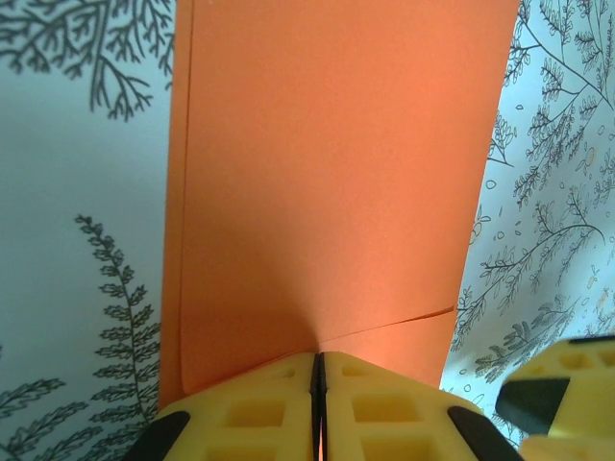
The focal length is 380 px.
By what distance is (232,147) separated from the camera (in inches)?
2.66

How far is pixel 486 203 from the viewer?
0.414 feet

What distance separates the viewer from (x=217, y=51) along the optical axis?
0.204ft

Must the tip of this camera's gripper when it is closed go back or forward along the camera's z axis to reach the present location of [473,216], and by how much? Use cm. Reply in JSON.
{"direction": "forward", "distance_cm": 2.9}

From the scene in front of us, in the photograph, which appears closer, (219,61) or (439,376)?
(219,61)

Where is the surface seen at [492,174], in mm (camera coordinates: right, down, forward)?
(60, -19, 124)

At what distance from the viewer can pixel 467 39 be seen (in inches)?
3.92

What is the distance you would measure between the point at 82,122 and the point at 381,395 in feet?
0.223

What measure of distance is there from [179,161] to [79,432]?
0.049 metres

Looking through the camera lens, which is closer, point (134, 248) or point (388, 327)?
point (134, 248)

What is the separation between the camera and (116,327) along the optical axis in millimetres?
63

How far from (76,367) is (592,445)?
13.0 cm

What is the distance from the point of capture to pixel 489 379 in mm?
165

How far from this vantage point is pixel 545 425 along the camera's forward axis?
13.6 centimetres

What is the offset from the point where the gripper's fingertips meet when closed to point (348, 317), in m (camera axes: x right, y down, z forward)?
(0.008, -0.012, 0.004)

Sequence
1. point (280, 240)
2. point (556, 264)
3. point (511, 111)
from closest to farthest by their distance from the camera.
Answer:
point (280, 240), point (511, 111), point (556, 264)

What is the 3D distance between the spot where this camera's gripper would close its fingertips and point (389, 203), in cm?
4.6

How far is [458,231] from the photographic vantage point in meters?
0.120

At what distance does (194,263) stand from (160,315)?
1.1 cm

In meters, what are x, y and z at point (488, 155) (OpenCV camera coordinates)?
(0.057, -0.024, 0.120)

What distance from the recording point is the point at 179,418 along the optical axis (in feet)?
0.203

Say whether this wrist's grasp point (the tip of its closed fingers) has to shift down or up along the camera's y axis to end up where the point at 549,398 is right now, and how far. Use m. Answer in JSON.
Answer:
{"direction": "down", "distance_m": 0.026}

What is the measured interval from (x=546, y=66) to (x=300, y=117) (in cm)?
10.6

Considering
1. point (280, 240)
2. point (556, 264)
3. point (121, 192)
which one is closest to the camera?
point (121, 192)

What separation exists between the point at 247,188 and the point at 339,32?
0.037 m

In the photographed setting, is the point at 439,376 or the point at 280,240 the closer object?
the point at 280,240

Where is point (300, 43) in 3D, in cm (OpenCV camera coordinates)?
(-0.2, -3.6, 7.1)
